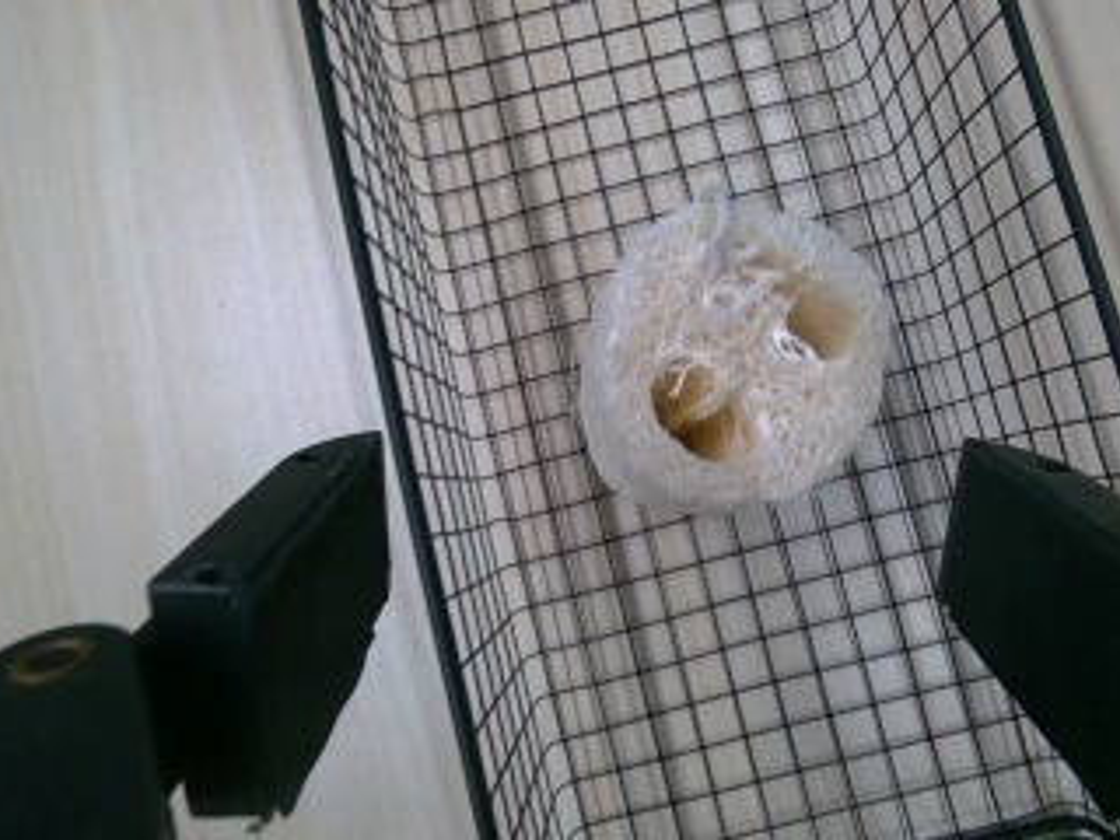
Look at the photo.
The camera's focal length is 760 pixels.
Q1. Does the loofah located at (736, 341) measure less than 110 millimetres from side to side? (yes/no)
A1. yes

